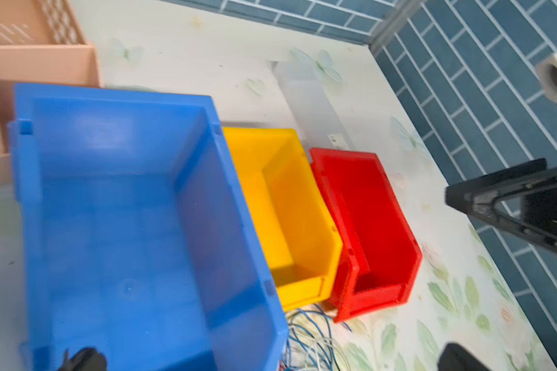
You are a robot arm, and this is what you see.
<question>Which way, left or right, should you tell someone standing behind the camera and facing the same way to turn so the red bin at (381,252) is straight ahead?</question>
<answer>Right</answer>
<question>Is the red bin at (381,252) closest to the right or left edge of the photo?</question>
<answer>Right</answer>
